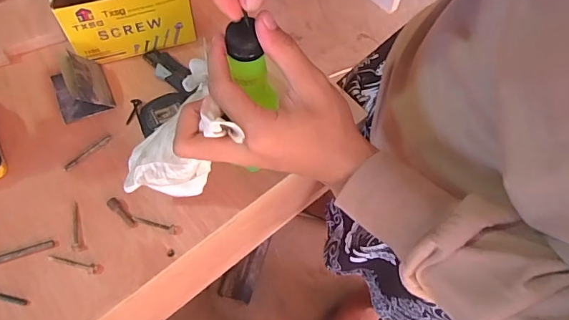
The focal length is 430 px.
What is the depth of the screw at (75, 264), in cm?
42.9
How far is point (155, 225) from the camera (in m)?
0.45
